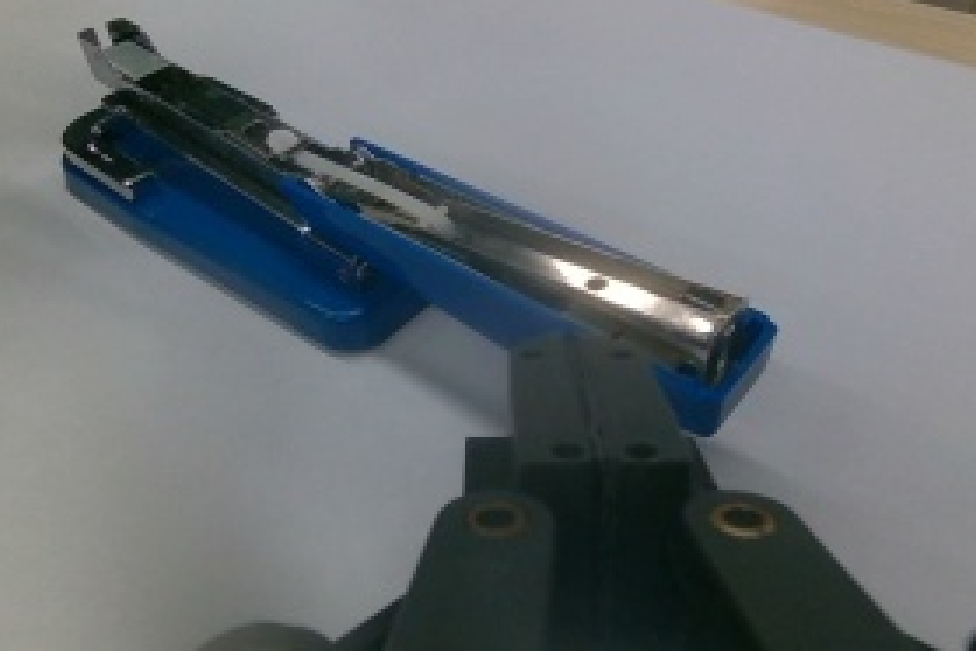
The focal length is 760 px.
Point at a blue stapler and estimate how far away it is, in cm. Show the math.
Position in the image: (330, 232)
Opposite edges: (356, 349), (434, 173)
Apparent span = √((434 - 356)² + (349 - 173)²) = 193 px
Real span ≈ 4.5 cm
Distance from the camera = focal length × real span / apparent span = 760 × 4.5 / 193 = 17.7 cm
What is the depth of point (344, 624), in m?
0.137
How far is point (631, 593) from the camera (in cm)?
7.6
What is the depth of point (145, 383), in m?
0.178
